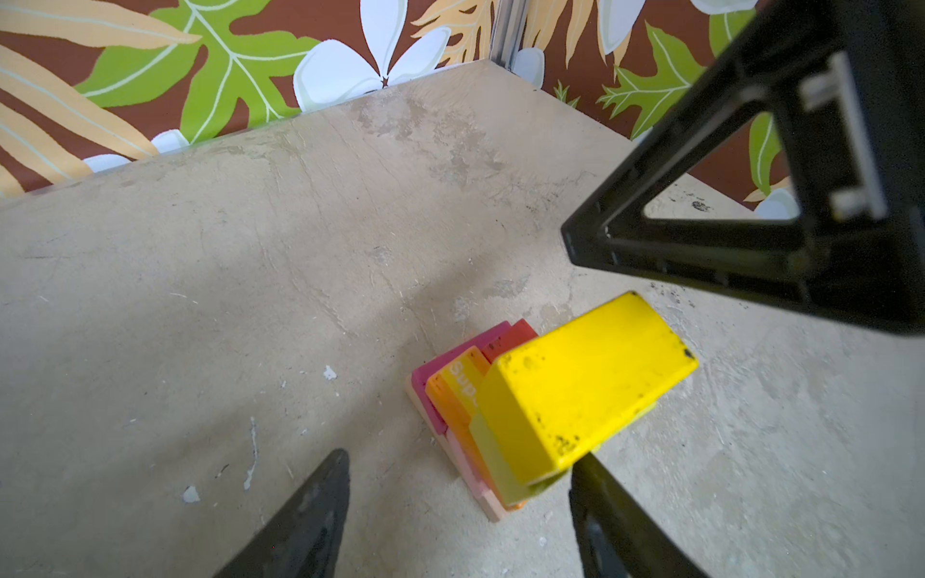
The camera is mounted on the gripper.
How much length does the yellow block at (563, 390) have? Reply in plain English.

The overall length of the yellow block at (563, 390) works out to 6.3cm.

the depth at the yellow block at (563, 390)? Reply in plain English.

The yellow block at (563, 390) sits 8.5cm from the camera.

